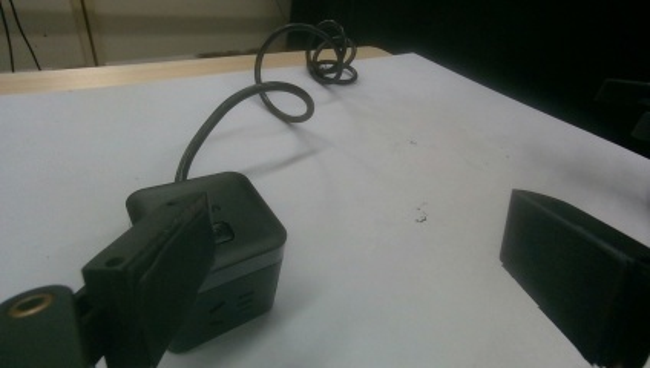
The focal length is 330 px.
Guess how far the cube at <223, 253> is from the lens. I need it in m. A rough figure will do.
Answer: 0.14 m
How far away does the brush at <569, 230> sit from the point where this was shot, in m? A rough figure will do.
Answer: not found
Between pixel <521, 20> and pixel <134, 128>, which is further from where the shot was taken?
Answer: pixel <521, 20>
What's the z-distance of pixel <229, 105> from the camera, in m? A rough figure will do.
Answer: 0.24 m
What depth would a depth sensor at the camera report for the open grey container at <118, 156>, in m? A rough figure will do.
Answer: open grey container not found
